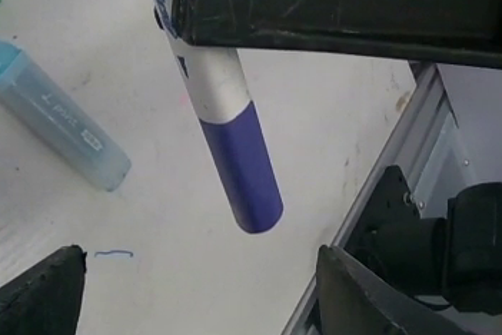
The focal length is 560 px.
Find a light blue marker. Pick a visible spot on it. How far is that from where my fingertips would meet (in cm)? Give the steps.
Where the fingertips would meet: pixel (202, 253), depth ≈ 14.8 cm
Light blue marker: pixel (46, 106), depth ≈ 25.3 cm
Ahead = object depth - fingertip depth = 25.3 - 14.8 = 10.5 cm
Right of the fingertips ≈ -7.7 cm
Down from the fingertips ≈ -4.9 cm
Total distance = √(ahead² + right² + down²) = √(10.5² + (-7.7)² + (-4.9)²) = 13.9 cm
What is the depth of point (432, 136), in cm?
63.6
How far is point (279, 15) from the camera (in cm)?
10.5
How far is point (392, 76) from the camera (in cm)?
58.6
